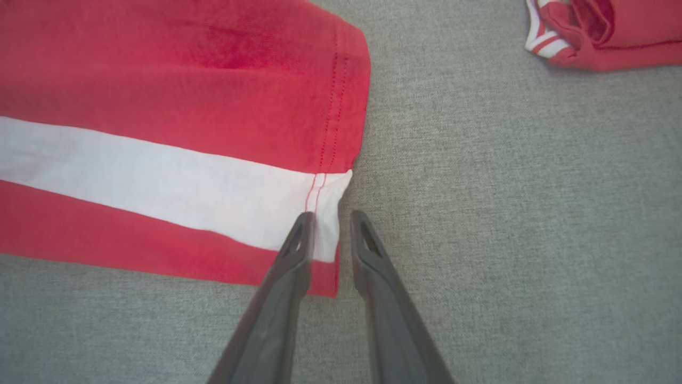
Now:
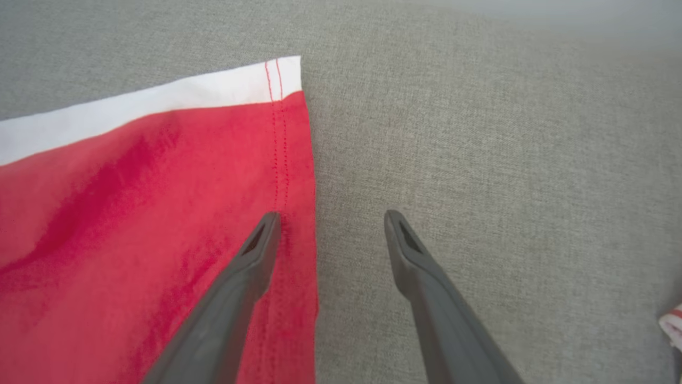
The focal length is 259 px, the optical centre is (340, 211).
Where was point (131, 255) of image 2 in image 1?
out of view
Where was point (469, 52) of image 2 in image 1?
out of view
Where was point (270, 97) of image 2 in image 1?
out of view
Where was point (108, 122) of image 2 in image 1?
out of view
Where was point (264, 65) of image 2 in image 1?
out of view
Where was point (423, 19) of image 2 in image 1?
out of view
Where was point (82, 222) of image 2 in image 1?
out of view
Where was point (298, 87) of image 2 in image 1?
out of view
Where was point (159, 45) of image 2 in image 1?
out of view
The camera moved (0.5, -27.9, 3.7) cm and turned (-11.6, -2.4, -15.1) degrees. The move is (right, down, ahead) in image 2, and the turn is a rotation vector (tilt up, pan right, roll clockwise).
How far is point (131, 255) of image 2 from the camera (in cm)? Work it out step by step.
Match in image 1: out of view, so can't triangulate
Depth ≈ 11.6 cm
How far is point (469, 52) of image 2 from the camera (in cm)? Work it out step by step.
Match in image 1: out of view, so can't triangulate
Depth ≈ 14.4 cm
